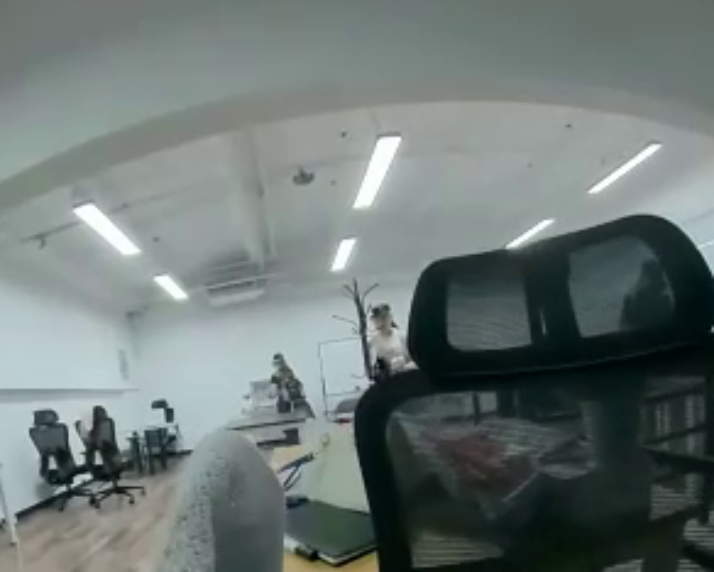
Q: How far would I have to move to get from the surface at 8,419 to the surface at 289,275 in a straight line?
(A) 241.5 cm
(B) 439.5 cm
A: B
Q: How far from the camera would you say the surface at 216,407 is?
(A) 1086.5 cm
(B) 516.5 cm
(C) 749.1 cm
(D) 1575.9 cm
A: B
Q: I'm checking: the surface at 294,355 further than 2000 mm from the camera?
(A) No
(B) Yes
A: B
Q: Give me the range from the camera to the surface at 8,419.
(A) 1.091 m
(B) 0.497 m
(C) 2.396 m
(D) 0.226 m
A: C
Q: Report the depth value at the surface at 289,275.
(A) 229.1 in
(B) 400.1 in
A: A
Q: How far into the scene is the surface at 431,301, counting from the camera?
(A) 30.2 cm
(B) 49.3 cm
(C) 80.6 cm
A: B
